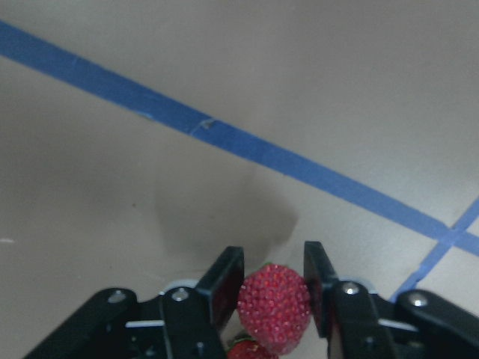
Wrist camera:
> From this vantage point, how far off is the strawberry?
5.1 inches.
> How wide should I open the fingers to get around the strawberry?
1.1 inches.
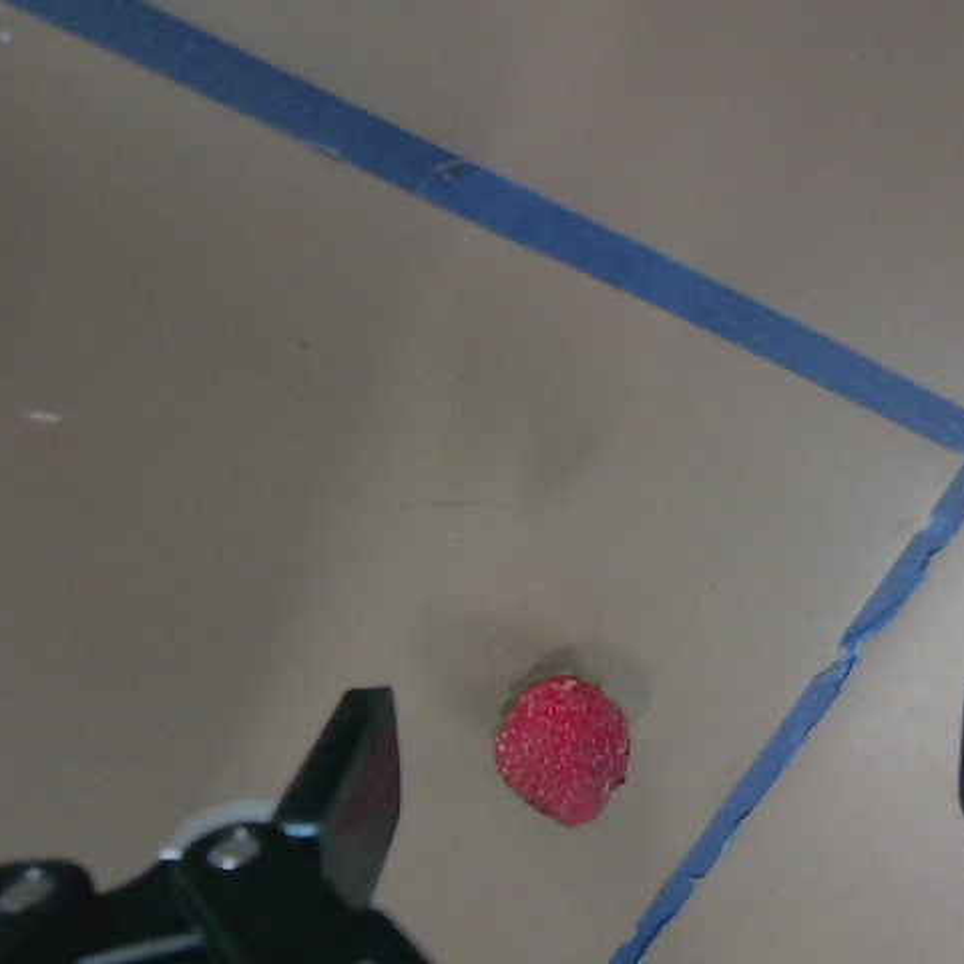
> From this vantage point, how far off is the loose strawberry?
8.2 inches.
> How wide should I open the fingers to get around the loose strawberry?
1.3 inches.
